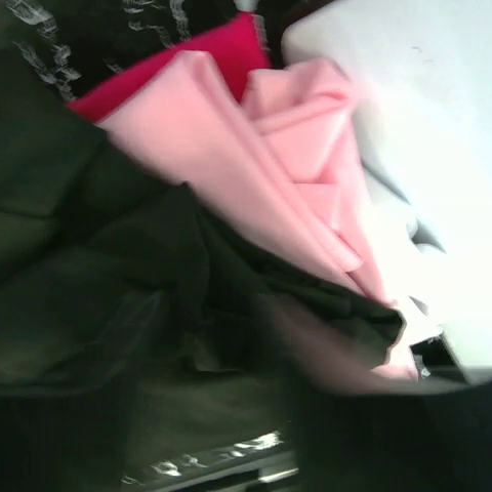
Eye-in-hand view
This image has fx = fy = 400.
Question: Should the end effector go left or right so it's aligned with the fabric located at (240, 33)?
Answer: Compared with the jaws, the fabric located at (240, 33) is off to the right.

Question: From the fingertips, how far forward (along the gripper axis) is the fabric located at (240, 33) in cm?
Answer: The forward offset of the fabric located at (240, 33) from the gripper's fingertips along the gripper's pointing direction is 9.4 cm.

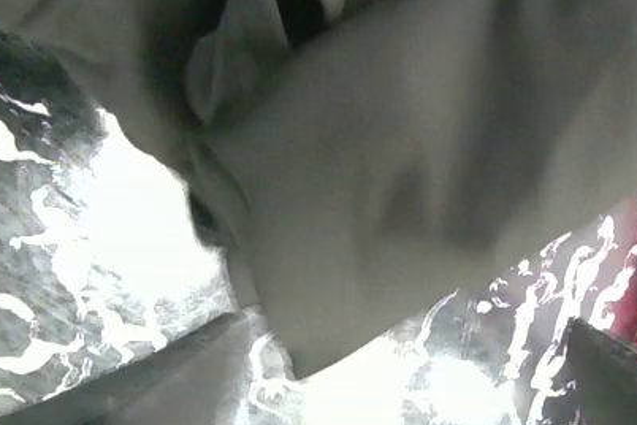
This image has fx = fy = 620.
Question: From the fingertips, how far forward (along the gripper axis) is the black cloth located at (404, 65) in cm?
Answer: The forward offset of the black cloth located at (404, 65) from the gripper's fingertips along the gripper's pointing direction is 7.5 cm.

